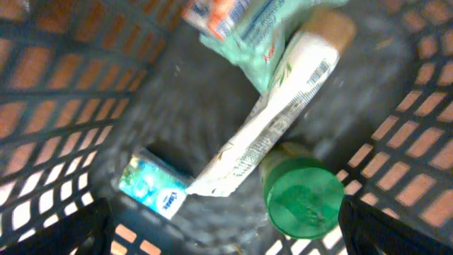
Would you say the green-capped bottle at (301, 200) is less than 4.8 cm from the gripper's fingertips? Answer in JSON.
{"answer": false}

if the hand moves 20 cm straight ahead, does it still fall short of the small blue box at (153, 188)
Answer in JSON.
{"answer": false}

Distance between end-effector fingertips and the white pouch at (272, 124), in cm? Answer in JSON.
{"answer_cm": 13.7}

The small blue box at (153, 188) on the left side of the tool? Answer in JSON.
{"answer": true}

